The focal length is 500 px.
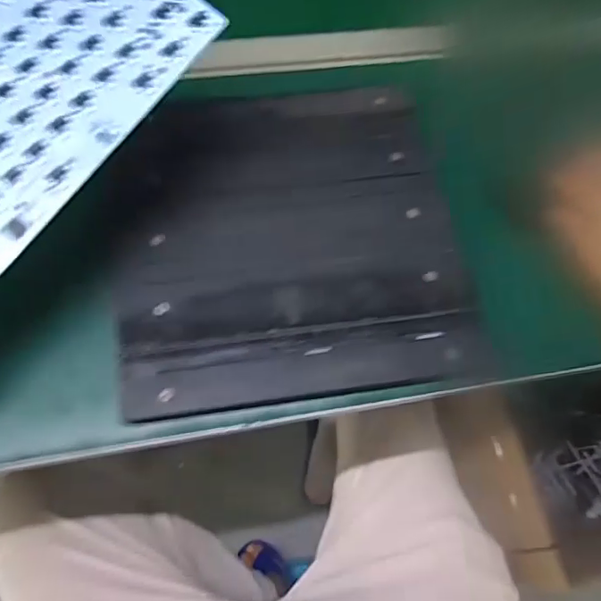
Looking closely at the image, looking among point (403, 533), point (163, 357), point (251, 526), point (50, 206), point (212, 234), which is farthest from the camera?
point (251, 526)

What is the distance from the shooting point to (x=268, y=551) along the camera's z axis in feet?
2.76

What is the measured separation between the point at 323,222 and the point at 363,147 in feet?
0.24

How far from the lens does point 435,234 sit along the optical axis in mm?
375

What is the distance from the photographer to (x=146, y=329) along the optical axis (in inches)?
12.85

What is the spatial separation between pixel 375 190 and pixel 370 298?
0.09m

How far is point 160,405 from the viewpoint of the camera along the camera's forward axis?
1.020ft

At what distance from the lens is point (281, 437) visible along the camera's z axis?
1003 millimetres

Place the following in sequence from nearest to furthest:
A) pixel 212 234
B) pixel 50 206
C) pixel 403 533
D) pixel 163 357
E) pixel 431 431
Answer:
1. pixel 50 206
2. pixel 163 357
3. pixel 212 234
4. pixel 403 533
5. pixel 431 431

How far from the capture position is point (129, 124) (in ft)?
0.91

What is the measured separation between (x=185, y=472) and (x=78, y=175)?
2.613 feet

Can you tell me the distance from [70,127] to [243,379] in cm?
18.0

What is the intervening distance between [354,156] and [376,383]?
0.587 feet

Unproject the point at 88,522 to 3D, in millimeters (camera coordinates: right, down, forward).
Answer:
(-216, 227, 513)

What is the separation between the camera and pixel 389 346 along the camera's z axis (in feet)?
1.12

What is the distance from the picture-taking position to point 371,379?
0.34 meters

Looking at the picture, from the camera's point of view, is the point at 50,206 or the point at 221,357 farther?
the point at 221,357

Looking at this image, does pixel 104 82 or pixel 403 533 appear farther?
pixel 403 533

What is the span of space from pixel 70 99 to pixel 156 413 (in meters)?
0.19

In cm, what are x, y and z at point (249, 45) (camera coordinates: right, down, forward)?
(-3.8, -18.9, 36.7)

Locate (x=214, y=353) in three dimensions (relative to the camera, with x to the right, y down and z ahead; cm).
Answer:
(-5.6, 3.4, 32.5)

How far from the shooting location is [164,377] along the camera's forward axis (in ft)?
1.04

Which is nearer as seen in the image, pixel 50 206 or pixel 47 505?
pixel 50 206
